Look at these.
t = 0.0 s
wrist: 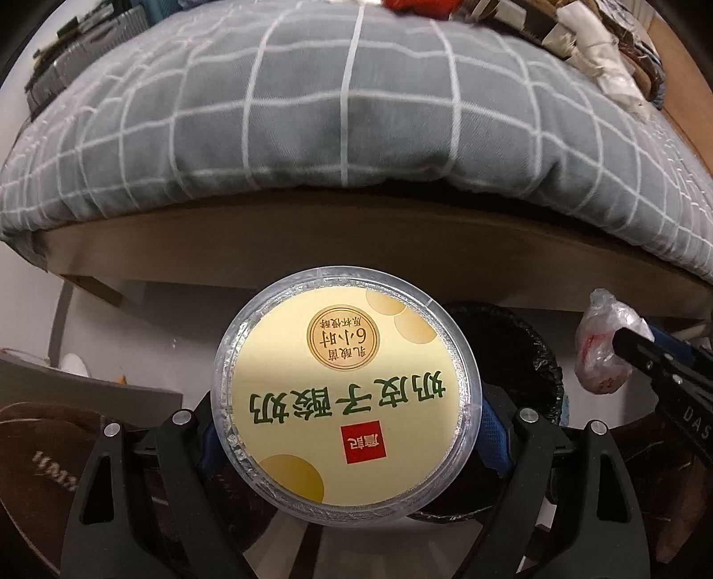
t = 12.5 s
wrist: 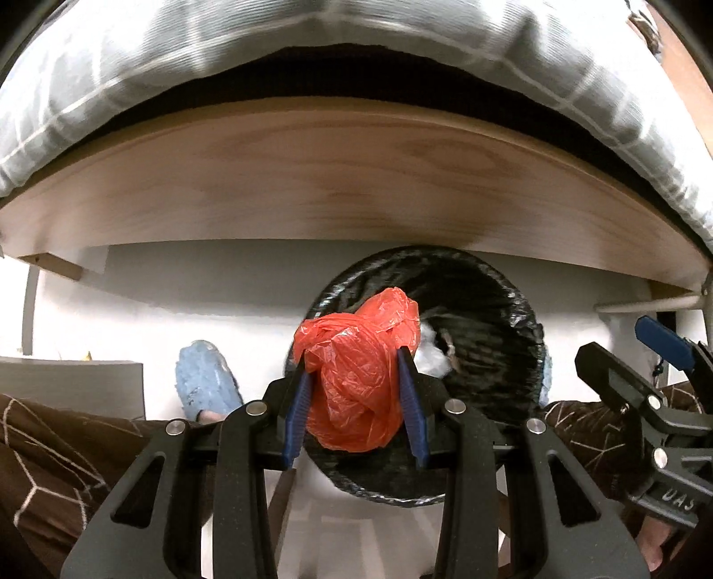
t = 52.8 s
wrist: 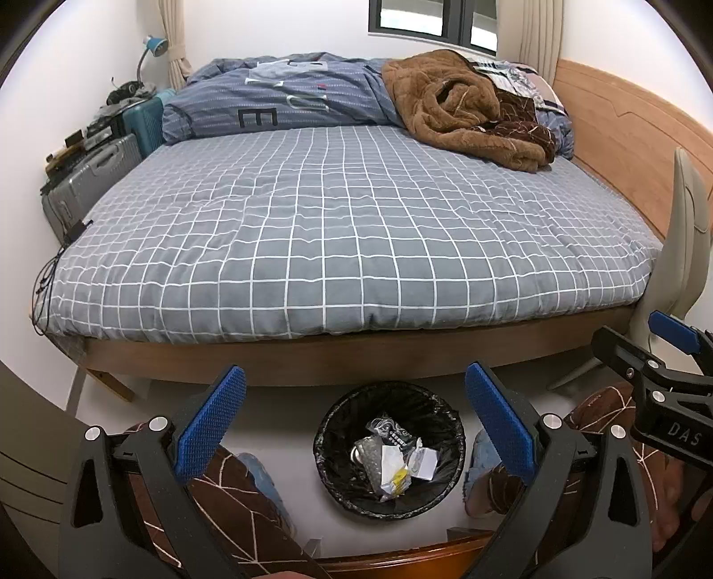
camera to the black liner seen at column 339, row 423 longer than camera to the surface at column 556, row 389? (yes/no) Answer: No
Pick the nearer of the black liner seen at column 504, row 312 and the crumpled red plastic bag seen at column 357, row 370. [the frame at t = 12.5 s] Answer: The crumpled red plastic bag
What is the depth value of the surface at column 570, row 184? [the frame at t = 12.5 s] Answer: 0.135 meters
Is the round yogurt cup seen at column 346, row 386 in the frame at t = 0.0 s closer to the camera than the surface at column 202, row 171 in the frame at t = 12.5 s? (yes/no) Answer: Yes
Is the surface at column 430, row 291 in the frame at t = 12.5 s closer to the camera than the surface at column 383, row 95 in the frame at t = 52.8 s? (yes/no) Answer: Yes
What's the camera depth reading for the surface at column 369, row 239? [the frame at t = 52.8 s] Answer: 0.396 meters
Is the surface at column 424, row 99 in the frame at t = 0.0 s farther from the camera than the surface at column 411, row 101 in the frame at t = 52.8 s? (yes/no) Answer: No
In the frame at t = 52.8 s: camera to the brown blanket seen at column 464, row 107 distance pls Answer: 0.749 meters
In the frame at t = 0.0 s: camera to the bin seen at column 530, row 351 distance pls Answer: 0.305 meters
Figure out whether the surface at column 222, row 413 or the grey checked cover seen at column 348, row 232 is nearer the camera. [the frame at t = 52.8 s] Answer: The surface at column 222, row 413
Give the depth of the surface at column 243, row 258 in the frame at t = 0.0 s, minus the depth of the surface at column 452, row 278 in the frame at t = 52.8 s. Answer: -0.107 meters
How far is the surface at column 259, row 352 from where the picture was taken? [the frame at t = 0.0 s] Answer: 0.080 meters
